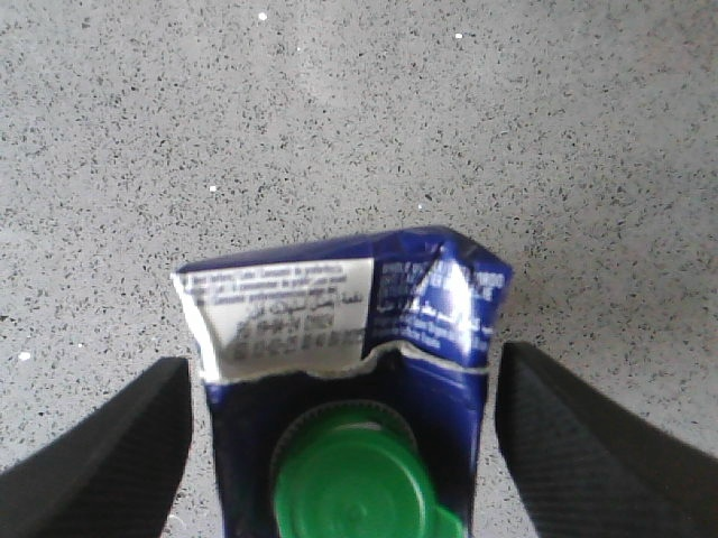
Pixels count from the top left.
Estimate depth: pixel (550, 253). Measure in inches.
Estimated at 12.5 in.
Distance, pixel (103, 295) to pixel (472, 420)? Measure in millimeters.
Estimated: 250 mm.
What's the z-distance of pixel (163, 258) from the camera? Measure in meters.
Pixel (163, 258) sits about 0.304 m away.
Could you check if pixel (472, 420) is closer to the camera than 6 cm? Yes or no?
no
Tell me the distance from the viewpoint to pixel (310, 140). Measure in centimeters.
Roughly 31.8 cm.
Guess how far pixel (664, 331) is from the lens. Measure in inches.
Close to 12.4 in.
